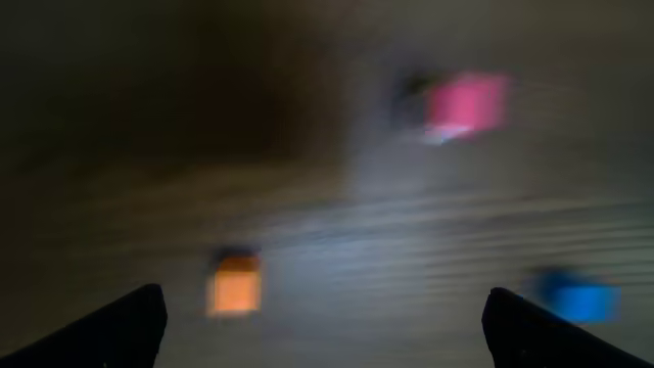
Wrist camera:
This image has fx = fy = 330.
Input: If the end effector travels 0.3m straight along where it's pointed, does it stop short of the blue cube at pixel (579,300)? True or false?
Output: False
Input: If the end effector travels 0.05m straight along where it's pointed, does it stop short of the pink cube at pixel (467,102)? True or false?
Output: True
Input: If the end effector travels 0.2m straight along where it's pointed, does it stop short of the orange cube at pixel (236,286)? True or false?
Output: False
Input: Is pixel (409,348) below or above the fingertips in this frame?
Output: Below
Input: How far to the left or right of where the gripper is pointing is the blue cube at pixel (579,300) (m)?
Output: Right by 0.19m
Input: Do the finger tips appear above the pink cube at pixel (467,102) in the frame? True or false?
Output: False
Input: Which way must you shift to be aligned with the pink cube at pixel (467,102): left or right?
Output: Right
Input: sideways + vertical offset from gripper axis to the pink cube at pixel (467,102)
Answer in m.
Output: Right by 0.07m, then up by 0.04m
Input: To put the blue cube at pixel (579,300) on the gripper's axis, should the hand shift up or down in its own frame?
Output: Down
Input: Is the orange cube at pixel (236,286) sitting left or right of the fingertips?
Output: Left
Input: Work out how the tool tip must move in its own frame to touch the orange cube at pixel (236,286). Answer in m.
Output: Left by 0.06m, then down by 0.07m, then forward by 0.08m
